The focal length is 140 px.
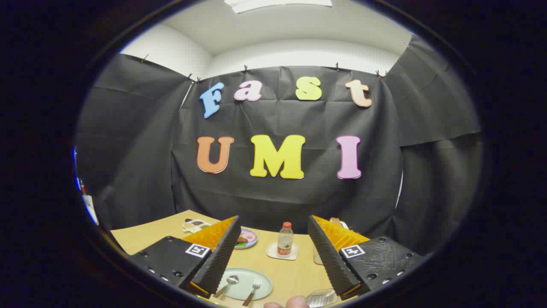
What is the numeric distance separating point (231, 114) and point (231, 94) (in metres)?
0.231

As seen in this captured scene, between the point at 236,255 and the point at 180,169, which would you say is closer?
the point at 236,255

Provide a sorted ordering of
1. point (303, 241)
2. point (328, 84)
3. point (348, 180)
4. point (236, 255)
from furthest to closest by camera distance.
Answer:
point (328, 84), point (348, 180), point (303, 241), point (236, 255)

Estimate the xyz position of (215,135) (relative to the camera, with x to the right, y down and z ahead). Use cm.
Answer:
(-46.8, -17.8, 94.9)

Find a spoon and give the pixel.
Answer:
(230, 281)

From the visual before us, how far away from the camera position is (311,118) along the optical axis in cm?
87.5

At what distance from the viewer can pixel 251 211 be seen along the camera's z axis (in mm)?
841

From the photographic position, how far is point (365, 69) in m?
0.742

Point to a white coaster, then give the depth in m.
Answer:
(271, 251), 0.486 m

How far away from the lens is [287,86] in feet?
2.997

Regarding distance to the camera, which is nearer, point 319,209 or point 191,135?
point 319,209

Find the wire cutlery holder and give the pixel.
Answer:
(321, 297)

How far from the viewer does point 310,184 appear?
815 mm

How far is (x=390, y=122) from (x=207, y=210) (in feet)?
4.940

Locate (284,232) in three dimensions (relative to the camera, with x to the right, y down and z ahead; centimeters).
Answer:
(2.5, 31.8, 43.0)

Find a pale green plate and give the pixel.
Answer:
(266, 282)

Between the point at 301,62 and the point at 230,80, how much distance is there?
2.158 feet

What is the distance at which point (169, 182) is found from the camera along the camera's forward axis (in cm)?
89.4

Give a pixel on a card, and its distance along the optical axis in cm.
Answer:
[196, 224], 60.5 cm

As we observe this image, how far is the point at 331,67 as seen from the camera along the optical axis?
2.746 feet

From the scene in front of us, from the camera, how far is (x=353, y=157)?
0.767 metres

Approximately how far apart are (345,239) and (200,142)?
1.113 metres

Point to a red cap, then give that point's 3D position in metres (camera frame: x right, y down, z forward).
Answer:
[287,225], at (0.034, 0.276, 0.427)
